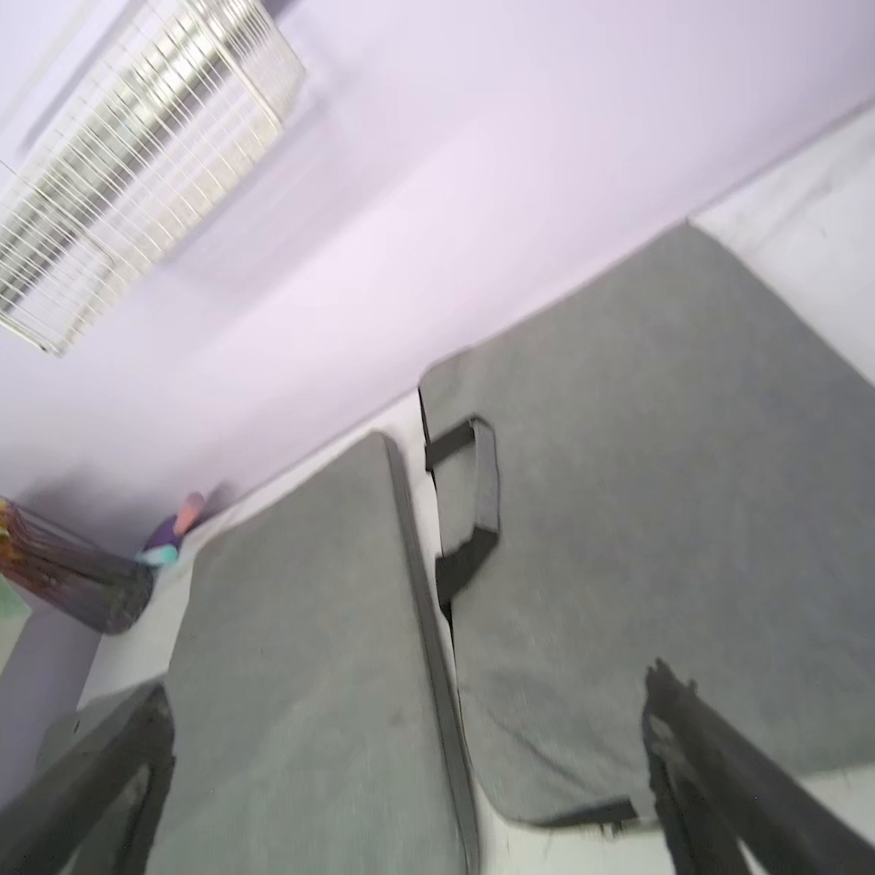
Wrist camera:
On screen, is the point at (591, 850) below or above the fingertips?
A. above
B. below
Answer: B
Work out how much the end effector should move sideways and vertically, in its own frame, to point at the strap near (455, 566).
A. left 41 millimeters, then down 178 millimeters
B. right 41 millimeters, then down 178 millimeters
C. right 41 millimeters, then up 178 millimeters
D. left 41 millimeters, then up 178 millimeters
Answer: B
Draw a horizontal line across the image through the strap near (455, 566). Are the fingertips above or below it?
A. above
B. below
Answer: B
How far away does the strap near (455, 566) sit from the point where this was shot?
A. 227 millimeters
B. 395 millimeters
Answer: B
